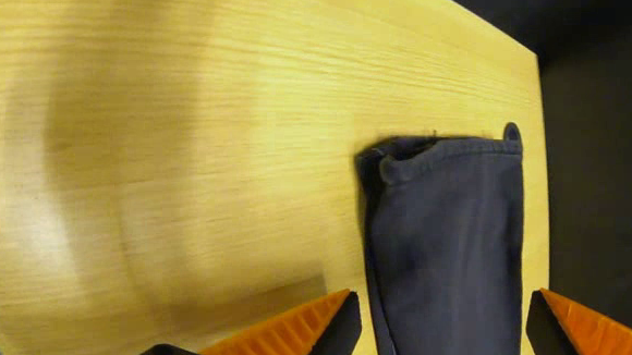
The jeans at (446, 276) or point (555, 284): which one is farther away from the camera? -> Point (555, 284).
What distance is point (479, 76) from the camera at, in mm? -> ~273 millimetres.
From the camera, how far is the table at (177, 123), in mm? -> ~122 millimetres.
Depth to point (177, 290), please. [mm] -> ~119 millimetres.
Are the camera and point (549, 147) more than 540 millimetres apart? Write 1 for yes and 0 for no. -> 0
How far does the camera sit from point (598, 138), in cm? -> ~32.3 centimetres.
